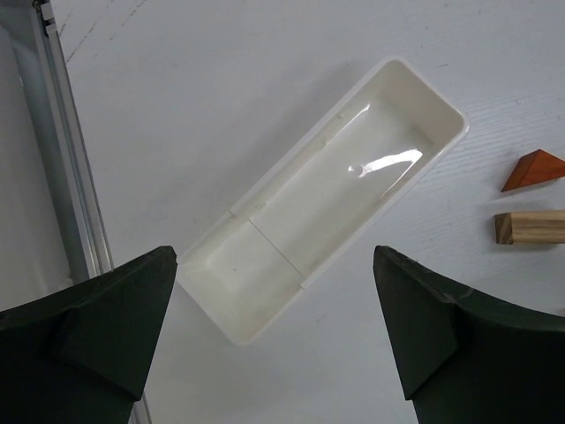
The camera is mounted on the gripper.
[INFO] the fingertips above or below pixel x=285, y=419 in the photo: Above
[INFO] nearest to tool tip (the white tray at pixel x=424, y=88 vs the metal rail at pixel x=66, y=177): The white tray
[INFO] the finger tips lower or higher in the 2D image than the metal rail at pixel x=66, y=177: Lower
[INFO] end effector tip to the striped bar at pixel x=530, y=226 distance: 27.4 cm
